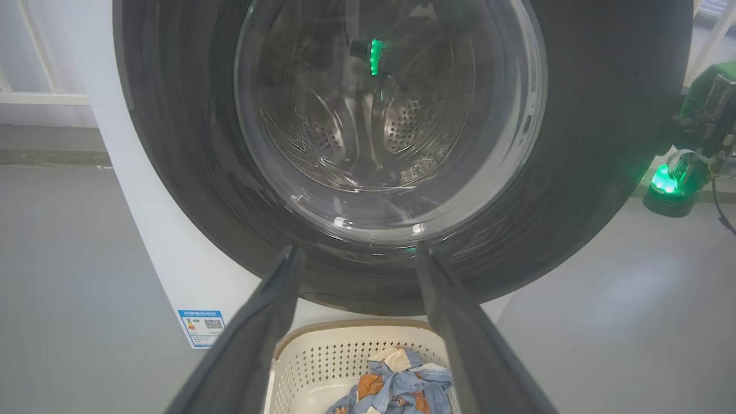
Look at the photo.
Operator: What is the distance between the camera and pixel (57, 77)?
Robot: about 93.8 centimeters
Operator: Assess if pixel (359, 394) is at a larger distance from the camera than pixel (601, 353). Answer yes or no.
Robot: no
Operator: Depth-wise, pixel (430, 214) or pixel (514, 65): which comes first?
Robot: pixel (514, 65)
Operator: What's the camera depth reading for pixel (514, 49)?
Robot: about 27.9 centimeters
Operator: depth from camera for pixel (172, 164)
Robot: about 27.5 centimeters
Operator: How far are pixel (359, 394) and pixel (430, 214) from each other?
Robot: about 28.2 centimeters
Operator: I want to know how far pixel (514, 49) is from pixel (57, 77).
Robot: about 144.0 centimeters
